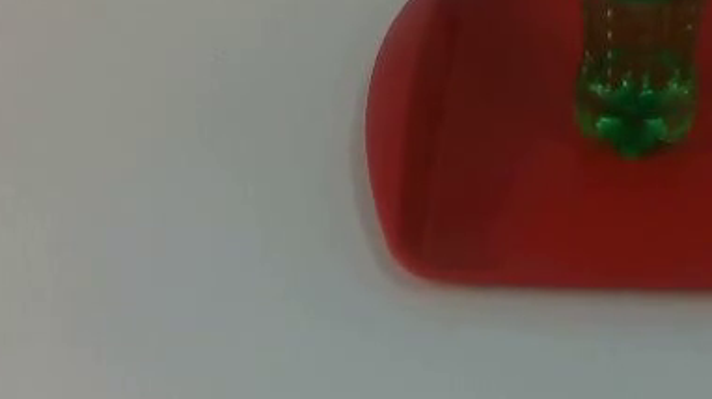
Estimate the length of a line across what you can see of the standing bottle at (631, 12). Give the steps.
True size ≈ 5.4 cm
Edges: (581, 12), (701, 14)
Size in the image = √((701 − 581)² + (14 − 12)²) = 120 px
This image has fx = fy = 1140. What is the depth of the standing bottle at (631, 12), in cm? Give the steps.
Depth = focal length × true size ÷ size in the image = 1140 × 5.4 ÷ 120 = 51.3 cm
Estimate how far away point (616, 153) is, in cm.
57.8
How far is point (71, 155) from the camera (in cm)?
60.3
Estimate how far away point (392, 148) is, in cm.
55.6
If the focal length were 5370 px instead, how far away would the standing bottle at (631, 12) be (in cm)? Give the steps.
Depth = focal length × true size ÷ size in the image = 5370 × 5.4 ÷ 120 = 241.7 cm
